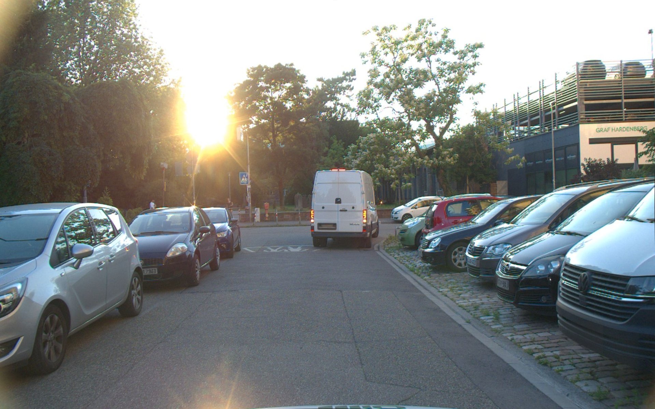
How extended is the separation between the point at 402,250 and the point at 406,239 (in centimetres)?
40

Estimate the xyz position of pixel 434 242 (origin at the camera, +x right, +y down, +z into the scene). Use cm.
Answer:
(228, 88, 1239)

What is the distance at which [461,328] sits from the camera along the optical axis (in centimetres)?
716

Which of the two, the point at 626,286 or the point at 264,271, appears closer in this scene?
the point at 626,286

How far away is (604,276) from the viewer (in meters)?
4.56

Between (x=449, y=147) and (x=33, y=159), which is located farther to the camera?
(x=449, y=147)

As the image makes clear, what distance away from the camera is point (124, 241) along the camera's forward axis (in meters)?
7.49

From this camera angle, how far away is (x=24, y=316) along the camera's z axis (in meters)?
4.79

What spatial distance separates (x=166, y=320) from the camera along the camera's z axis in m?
7.57

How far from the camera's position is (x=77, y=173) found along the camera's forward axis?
55.1ft

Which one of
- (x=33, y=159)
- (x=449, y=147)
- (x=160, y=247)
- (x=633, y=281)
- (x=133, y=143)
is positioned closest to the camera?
(x=633, y=281)

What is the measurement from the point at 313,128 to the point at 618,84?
93.6ft

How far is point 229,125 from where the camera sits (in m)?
54.0

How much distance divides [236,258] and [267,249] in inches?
120

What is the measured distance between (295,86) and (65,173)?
131 ft

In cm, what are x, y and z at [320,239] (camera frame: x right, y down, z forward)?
(-44, 129, 1936)

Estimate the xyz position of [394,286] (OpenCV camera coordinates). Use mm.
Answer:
(1184, 1551, 10528)

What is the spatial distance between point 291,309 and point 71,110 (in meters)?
12.4

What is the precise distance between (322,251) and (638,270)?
13908 millimetres

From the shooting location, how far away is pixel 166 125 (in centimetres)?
4252

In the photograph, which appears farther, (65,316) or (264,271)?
(264,271)

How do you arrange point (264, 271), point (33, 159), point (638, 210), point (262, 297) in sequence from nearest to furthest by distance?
point (638, 210), point (262, 297), point (264, 271), point (33, 159)

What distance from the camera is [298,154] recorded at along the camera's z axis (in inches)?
2092
